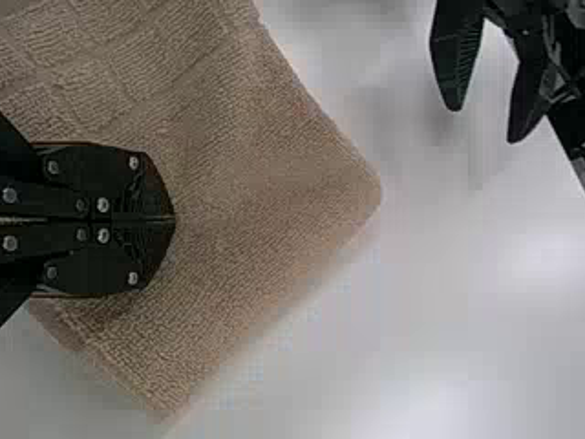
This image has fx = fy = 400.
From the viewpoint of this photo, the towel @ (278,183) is 25.4 centimeters away.
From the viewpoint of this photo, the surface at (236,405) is 21.7 centimeters away.
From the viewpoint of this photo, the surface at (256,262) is 23.3 centimeters away.
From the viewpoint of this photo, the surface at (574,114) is 165.8 centimeters away.
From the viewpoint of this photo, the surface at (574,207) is 47.5 centimeters away.
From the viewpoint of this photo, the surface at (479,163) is 39.4 centimeters away.
